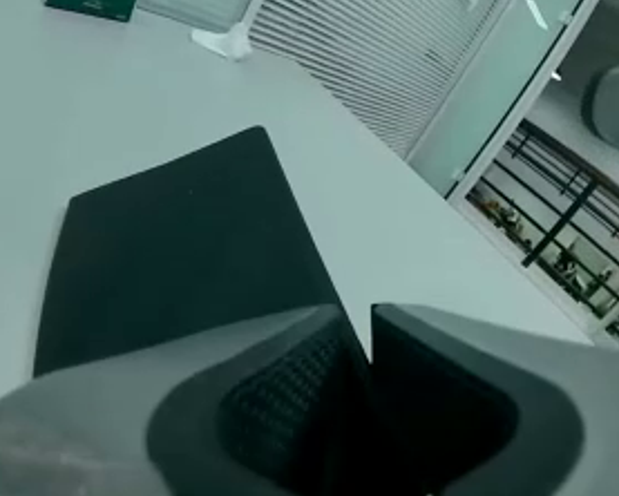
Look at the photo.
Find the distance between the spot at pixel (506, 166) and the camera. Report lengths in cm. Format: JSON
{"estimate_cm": 241.1}
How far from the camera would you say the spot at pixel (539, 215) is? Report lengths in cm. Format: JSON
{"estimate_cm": 222.9}
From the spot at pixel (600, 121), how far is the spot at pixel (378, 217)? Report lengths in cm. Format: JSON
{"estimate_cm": 35.2}
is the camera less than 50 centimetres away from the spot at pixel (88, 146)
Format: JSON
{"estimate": true}
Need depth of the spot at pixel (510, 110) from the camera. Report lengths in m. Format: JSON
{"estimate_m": 1.783}
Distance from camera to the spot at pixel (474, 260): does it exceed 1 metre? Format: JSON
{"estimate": false}
